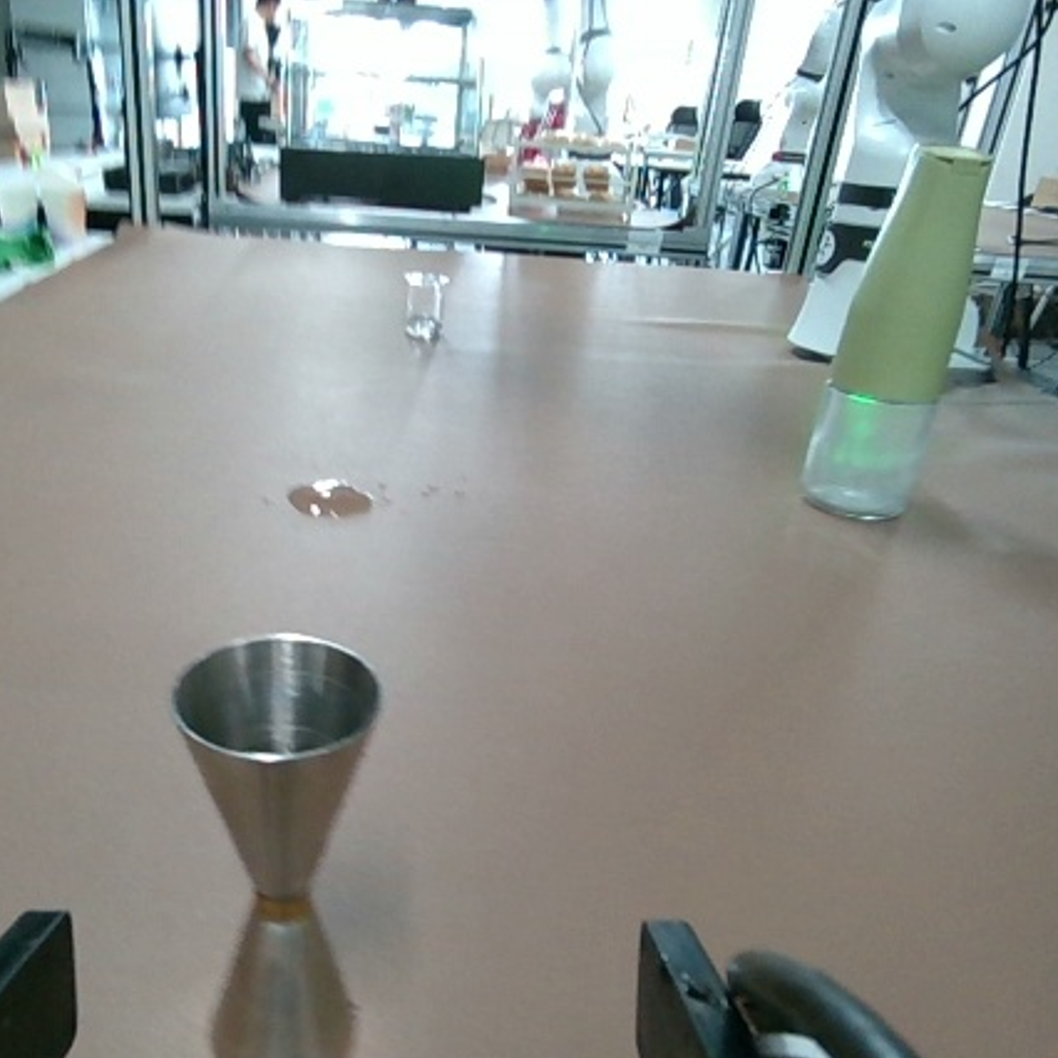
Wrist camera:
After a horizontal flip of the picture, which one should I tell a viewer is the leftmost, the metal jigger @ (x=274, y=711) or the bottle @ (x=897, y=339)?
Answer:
the bottle
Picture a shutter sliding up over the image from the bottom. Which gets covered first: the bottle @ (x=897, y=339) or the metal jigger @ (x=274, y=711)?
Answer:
the metal jigger
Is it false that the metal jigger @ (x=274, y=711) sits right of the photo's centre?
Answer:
yes
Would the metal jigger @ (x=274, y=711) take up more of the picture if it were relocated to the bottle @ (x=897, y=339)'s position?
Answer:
no
